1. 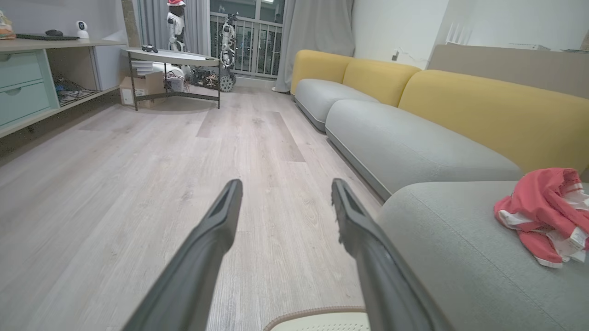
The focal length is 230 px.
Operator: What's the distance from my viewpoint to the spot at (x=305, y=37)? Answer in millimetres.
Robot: 3254 mm
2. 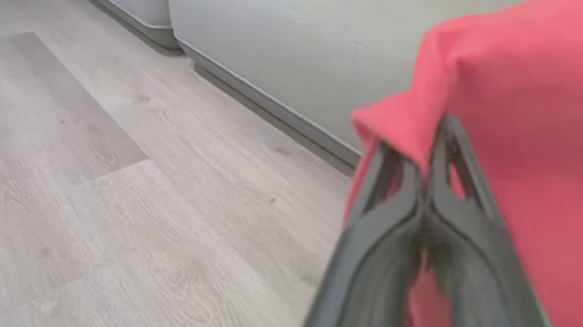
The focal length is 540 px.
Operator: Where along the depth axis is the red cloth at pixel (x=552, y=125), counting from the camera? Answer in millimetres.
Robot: 101 mm
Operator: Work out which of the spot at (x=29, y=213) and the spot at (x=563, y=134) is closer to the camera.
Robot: the spot at (x=563, y=134)
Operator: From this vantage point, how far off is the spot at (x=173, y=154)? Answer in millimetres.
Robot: 1378 mm
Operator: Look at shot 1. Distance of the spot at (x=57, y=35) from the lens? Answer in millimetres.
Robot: 1368 mm
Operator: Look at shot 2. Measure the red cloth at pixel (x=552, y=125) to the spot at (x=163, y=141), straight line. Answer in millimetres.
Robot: 1373 mm
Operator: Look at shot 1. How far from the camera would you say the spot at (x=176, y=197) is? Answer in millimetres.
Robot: 951 mm
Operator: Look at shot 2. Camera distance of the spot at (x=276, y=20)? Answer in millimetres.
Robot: 1226 mm
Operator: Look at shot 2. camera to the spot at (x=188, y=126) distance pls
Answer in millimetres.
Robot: 1480 mm
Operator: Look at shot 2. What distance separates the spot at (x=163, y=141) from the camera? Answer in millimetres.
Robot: 1428 mm
